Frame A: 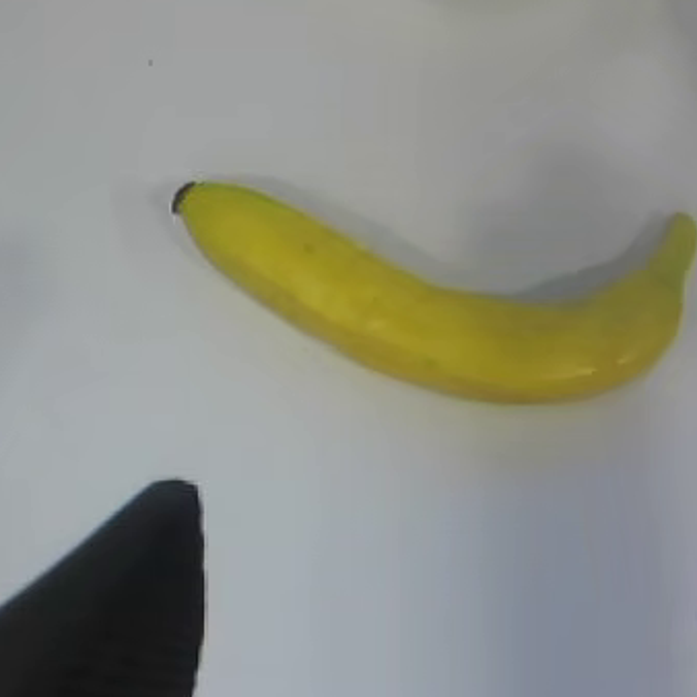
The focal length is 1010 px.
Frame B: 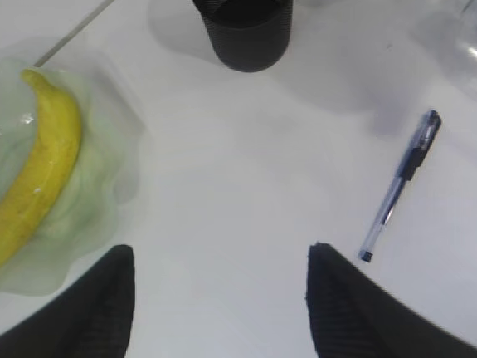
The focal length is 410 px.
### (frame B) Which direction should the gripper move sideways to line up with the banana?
Left

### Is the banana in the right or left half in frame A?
Right

